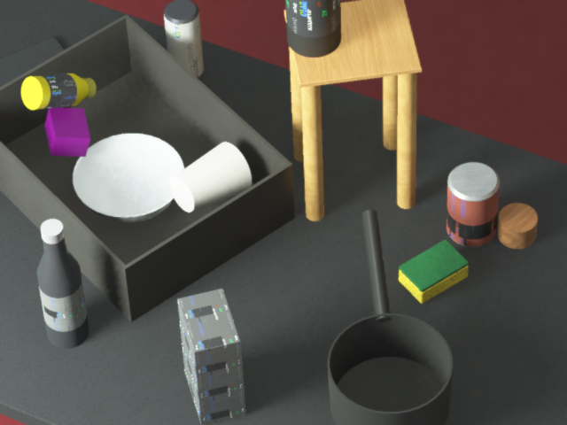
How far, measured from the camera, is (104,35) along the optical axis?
3.795 meters

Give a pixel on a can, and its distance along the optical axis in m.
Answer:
[472, 204], 3.567 m

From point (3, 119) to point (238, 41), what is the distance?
4.410 feet

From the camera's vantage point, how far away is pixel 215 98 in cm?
368.8

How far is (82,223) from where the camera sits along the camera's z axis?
11.614 ft

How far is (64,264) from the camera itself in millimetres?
3428

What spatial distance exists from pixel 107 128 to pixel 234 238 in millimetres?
324

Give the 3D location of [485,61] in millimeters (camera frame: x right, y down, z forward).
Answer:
(401, -300, 4988)

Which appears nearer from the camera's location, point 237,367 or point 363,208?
point 237,367

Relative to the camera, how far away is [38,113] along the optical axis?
380.5cm

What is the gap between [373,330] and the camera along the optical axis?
3469 millimetres

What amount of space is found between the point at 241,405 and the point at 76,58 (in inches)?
25.80

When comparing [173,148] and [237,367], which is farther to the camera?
[173,148]

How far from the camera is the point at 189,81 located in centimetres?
373.2

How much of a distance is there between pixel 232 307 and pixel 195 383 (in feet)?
0.688

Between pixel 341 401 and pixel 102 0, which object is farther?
pixel 102 0

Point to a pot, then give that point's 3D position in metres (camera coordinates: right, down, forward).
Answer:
(388,359), at (0.147, 0.206, 3.512)

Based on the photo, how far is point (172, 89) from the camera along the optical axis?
12.470 feet

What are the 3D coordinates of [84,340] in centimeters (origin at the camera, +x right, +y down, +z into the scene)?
(-28.2, 18.1, 355.3)
